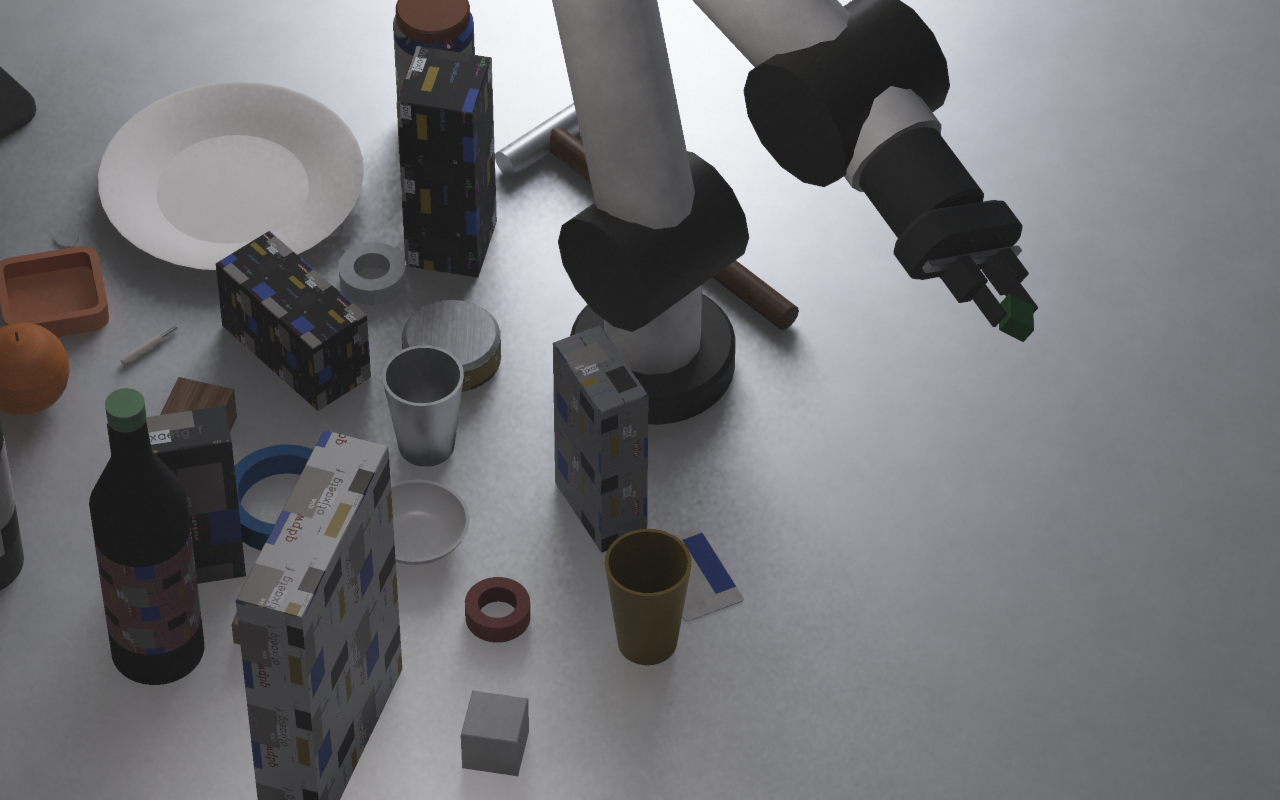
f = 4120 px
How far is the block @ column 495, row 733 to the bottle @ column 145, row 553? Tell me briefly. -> About 0.31 m, straight-line.
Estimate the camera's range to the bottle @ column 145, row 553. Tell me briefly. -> Depth: 3.20 m.
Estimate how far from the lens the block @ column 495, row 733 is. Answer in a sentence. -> The block @ column 495, row 733 sits about 3.24 m away.
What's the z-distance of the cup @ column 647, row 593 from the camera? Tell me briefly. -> 3.26 m from the camera.
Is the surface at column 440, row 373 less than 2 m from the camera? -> no
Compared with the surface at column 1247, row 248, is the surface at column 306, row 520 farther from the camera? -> no
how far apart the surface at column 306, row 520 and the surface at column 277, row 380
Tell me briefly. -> ~0.48 m
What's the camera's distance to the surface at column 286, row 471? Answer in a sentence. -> That's 3.48 m.
